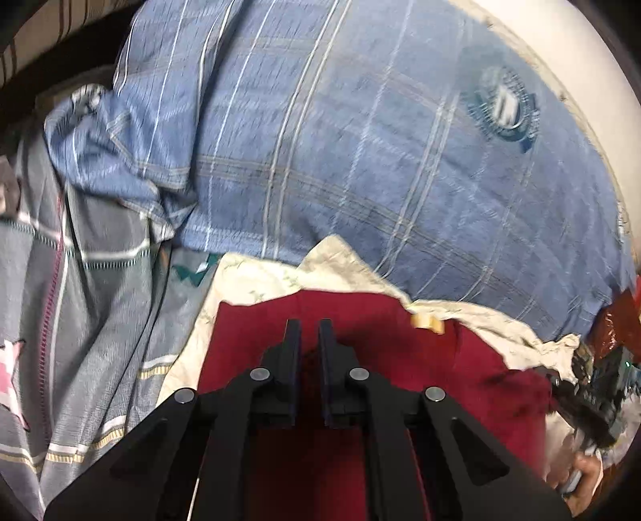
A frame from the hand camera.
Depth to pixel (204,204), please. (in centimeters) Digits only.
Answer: 26.8
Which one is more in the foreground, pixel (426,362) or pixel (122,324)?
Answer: pixel (122,324)
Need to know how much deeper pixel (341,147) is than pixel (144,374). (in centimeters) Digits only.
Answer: 7.4
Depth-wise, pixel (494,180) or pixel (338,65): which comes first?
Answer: pixel (338,65)
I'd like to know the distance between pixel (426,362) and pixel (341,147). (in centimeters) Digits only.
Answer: 24.0
